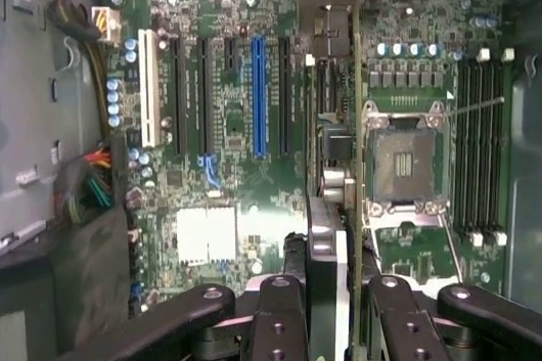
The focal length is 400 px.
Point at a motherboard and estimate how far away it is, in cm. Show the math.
Pixel: (213, 68)
Opposite edges: (126, 143), (500, 122)
Apparent span = √((500 - 126)² + (143 - 122)²) = 375 px
Actual span ≈ 29.6 cm
Distance = focal length × actual span / apparent span = 400 × 29.6 / 375 = 31.6 cm
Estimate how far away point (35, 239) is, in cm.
21.3
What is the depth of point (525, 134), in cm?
31.5
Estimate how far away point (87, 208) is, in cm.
26.5
